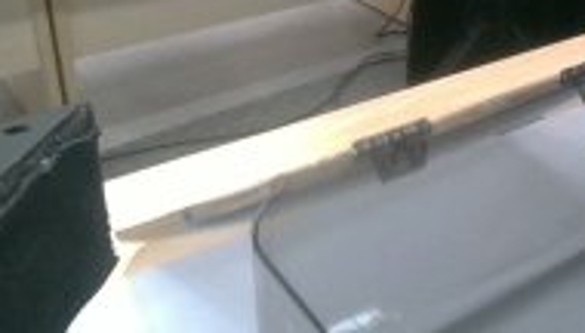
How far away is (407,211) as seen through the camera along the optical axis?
23.7cm

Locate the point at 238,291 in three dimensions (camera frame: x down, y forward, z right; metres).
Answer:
(0.052, 0.297, -0.022)

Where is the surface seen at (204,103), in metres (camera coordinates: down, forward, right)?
(-0.171, 1.790, -0.229)

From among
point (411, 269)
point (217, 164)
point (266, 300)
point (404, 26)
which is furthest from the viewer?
point (404, 26)

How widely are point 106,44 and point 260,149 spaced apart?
1.125 metres

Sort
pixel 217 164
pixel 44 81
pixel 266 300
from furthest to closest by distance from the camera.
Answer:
pixel 44 81 → pixel 217 164 → pixel 266 300

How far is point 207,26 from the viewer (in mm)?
1565

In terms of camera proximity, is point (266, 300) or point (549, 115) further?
point (549, 115)

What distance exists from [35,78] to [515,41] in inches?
42.10

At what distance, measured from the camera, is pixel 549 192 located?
28.4 centimetres

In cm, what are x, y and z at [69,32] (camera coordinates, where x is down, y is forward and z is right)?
(-28.0, 139.9, -45.9)

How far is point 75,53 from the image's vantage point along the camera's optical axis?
1433mm

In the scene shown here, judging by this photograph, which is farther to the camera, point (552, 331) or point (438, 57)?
point (438, 57)

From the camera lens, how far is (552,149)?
270 millimetres

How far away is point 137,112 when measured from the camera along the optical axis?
1.736 m

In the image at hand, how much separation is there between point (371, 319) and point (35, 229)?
0.647 ft

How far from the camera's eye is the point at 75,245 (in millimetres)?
86

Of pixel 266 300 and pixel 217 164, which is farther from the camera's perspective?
pixel 217 164

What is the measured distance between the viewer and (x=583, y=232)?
0.321m

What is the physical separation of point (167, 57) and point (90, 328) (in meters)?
1.737

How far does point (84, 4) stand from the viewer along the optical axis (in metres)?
1.383

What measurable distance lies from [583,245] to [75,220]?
0.290 metres

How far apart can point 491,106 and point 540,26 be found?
136.7cm
